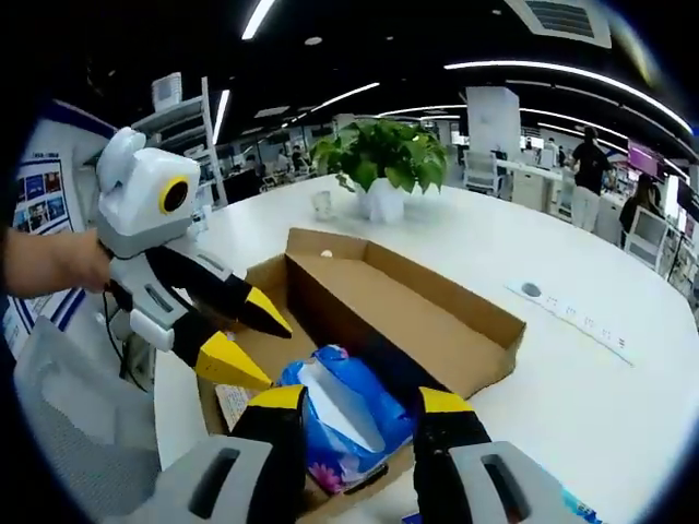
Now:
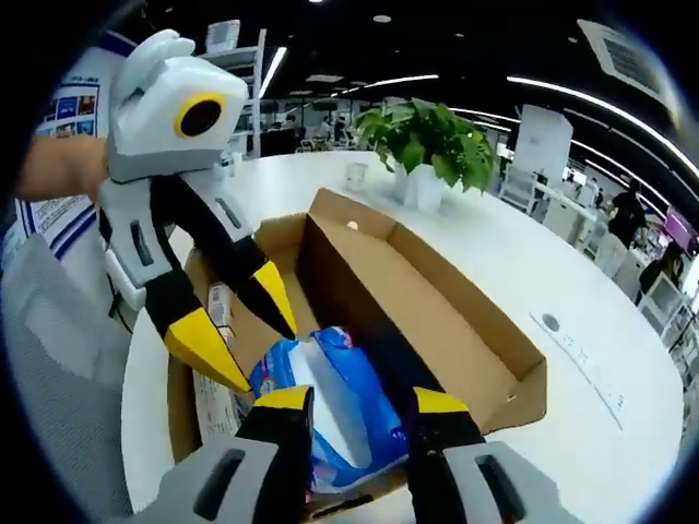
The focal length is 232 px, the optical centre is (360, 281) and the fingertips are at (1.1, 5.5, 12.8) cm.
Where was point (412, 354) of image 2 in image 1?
[396, 351]
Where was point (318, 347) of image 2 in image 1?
[320, 365]
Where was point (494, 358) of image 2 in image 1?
[481, 338]
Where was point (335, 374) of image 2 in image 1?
[340, 383]
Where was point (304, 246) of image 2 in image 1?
[290, 287]
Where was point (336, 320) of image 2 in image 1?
[332, 340]
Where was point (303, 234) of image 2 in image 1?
[286, 274]
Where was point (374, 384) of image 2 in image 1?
[374, 384]
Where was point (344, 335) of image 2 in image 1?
[340, 350]
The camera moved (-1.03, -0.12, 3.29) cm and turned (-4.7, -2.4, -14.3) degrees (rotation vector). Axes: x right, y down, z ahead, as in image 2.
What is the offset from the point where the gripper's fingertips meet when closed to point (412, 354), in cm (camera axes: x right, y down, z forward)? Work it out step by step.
Same point in image 1: (396, 351)
Lens distortion: small
Without the rotation = (396, 351) rotated by (4.7, 2.4, 14.3) degrees = (389, 339)
Parallax in x = 389 − 412 = -23 px
Pixels from centre = 389 − 360 = 29 px
Depth = (focal length × move right − pixels from centre × move ahead) / parallax = (232 × (-1.03) − 29 × 3.29) / (-23) = (-238.96 − 95.41) / (-23) = -334.37 / (-23) = 14.5 cm
Right of the camera ≈ 3.4 cm
Down from the camera ≈ 4.8 cm
From the fingertips = (right, down, depth) − fingertips = (3.4, 4.8, 14.5) − (1.1, 5.5, 12.8) = (2.3, -0.7, 1.7) cm
Between the fingers? no
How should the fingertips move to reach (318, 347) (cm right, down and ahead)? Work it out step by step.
Same point in image 1: (320, 365)
Lens distortion: too large to triangulate
Depth ≈ 16.6 cm
Right of the camera ≈ -3.1 cm
Down from the camera ≈ 5.0 cm
From the fingertips = (right, down, depth) − fingertips = (-3.1, 5.0, 16.6) − (1.1, 5.5, 12.8) = (-4.2, -0.5, 3.8) cm
Between the fingers? no
